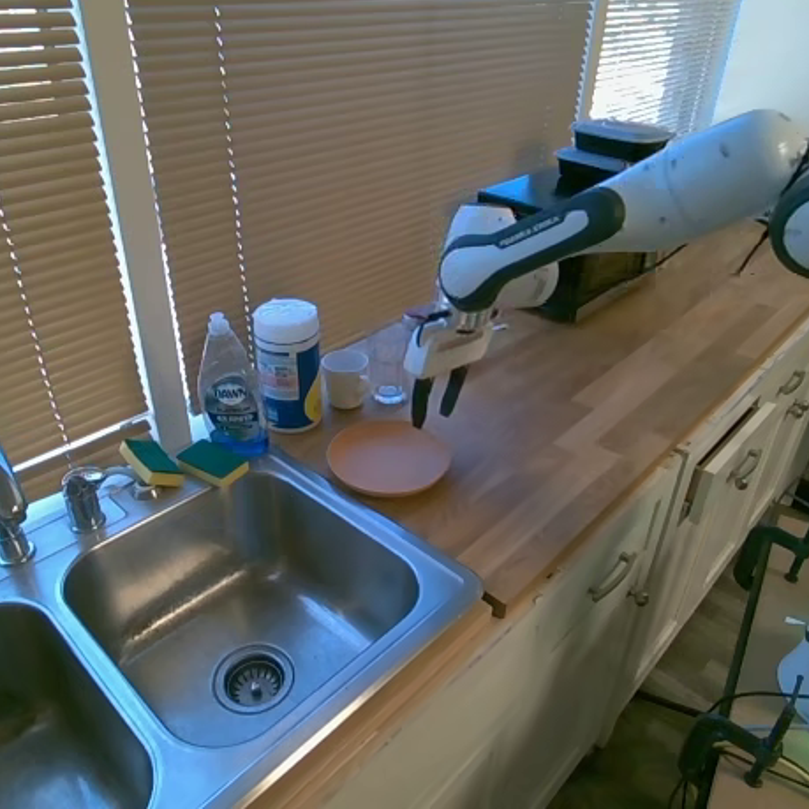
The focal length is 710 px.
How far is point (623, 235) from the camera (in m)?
0.792
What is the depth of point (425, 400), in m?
1.088
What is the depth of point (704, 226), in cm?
76.1
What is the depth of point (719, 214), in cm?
74.2
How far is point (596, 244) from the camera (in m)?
0.805
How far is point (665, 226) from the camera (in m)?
0.776
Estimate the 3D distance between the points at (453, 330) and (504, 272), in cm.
19.9
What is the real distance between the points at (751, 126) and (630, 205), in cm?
13.2
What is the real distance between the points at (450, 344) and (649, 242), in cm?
34.3
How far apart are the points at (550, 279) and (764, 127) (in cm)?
31.7
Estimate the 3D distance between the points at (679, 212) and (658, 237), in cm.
3.6
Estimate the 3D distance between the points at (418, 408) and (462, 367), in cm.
10.8
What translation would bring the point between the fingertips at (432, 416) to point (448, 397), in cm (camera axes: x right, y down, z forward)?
2.9, -3.1, 2.0
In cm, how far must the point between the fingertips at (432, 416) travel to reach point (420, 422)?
5.0
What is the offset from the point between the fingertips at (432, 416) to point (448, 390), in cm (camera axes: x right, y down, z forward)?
2.8, -4.3, 1.7
